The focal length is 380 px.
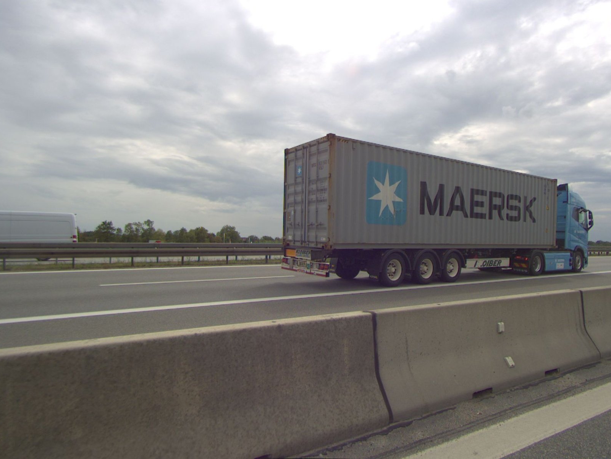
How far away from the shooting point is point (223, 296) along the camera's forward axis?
8.30 metres

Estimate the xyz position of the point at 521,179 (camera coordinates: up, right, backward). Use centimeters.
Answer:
(192, 870, -1500)

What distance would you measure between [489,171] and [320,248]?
7599 millimetres

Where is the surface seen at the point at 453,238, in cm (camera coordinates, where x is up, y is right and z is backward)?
(-29, 500, -1262)

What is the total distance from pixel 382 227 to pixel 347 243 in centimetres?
132

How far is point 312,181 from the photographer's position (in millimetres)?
9505

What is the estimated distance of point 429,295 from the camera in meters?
9.15

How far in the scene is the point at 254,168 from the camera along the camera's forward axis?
1010cm

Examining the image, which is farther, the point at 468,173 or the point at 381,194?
the point at 468,173

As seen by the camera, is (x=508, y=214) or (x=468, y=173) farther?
(x=508, y=214)

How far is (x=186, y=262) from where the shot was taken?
53.1 ft

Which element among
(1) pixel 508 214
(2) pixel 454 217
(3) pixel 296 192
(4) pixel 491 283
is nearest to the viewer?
(3) pixel 296 192

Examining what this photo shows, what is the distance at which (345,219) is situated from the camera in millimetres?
10026

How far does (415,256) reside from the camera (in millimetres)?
11592

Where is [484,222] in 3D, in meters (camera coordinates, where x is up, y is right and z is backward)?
(0.24, 6.53, -13.58)

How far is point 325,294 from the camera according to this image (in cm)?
907

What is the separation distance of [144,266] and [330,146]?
28.4ft

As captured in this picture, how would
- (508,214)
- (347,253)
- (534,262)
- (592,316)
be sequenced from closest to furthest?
(592,316) → (347,253) → (508,214) → (534,262)

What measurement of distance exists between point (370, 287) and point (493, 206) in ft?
22.2

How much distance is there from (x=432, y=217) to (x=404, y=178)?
1.74m

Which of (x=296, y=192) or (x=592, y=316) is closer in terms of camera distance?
(x=592, y=316)

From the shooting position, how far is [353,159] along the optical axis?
10.2 metres

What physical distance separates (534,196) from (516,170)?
1778mm
